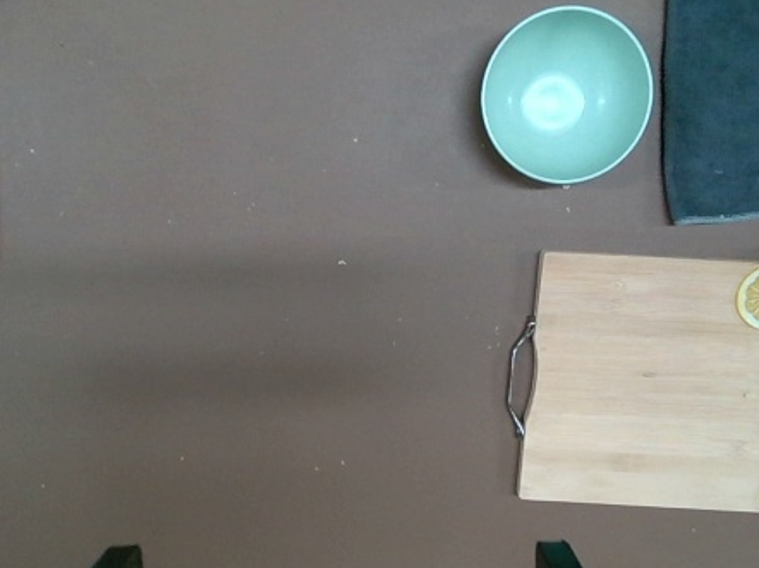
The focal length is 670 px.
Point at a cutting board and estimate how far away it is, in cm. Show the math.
Pixel: (661, 398)
Edges: (704, 509), (718, 261)
Size in the image = √((718 − 704)² + (509 − 261)²) = 248 px
Physical size ≈ 23.8 cm
Distance = focal length × physical size ÷ size in the image = 670 × 23.8 ÷ 248 = 64.3 cm
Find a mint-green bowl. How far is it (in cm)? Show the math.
Pixel: (565, 93)
Edges: (504, 157), (629, 32)
Size in the image = √((629 − 504)² + (157 − 32)²) = 177 px
Physical size ≈ 13.4 cm
Distance = focal length × physical size ÷ size in the image = 670 × 13.4 ÷ 177 = 50.7 cm
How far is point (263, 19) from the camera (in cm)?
55.8
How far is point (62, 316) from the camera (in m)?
0.615
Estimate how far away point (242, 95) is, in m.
0.571
